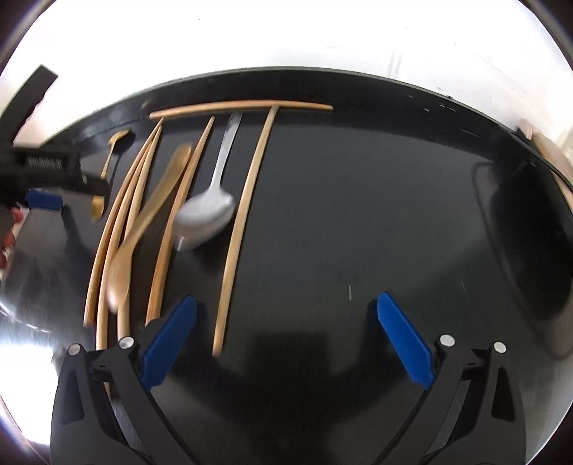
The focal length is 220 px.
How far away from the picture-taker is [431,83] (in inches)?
7.75

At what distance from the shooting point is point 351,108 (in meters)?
0.217

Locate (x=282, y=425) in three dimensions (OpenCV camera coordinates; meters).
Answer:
(-0.002, 0.093, 0.079)

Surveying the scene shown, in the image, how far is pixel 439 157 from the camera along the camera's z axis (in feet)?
0.575

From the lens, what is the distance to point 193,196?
6.00 inches

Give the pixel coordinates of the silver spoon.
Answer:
[209,211]

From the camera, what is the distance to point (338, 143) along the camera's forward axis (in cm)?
18.0

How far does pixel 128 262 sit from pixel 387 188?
0.636ft

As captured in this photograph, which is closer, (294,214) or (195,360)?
(195,360)

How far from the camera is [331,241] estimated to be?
0.427ft

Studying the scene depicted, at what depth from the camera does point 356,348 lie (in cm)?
10.0

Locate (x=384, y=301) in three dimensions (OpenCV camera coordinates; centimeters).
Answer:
(5.0, 3.3, 10.3)

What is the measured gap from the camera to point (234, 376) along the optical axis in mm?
94

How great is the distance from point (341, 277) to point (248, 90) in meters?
0.229

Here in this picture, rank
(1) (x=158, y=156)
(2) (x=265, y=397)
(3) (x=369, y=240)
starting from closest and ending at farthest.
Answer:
(2) (x=265, y=397) < (3) (x=369, y=240) < (1) (x=158, y=156)

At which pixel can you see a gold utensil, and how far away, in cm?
(154, 211), 14.3 cm

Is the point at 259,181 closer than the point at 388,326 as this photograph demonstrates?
No

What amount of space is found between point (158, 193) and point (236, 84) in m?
0.161

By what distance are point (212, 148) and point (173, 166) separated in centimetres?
3.9
